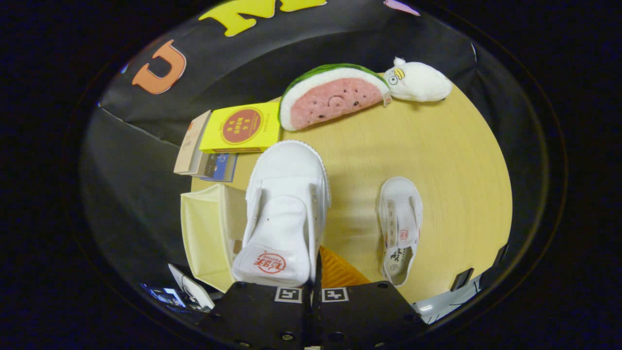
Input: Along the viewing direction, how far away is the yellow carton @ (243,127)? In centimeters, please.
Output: The depth is 39.9 cm.
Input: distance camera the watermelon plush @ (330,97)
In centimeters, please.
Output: About 30.4 cm from the camera.
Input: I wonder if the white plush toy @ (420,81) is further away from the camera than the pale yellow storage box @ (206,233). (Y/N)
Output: N
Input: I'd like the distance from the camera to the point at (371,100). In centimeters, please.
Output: That's 32.2 cm.
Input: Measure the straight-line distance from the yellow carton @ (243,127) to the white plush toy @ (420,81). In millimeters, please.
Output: Looks like 503 mm.
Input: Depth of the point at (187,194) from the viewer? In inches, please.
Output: Somewhere near 11.3 in.
